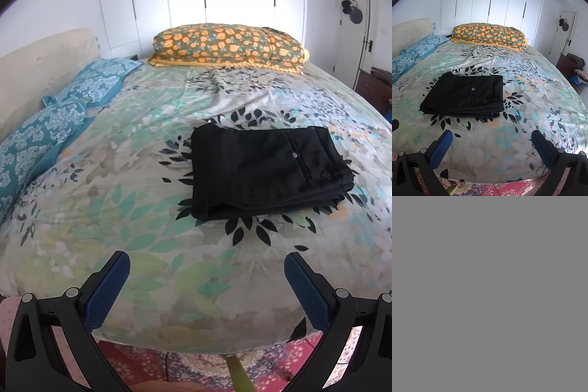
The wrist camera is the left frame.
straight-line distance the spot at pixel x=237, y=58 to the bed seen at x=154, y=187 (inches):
38
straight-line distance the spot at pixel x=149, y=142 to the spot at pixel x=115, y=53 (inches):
82
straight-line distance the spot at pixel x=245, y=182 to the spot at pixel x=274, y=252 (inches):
5
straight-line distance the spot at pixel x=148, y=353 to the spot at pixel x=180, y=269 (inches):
21
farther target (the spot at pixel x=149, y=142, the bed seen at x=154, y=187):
spot at pixel x=149, y=142
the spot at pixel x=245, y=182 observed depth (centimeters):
29
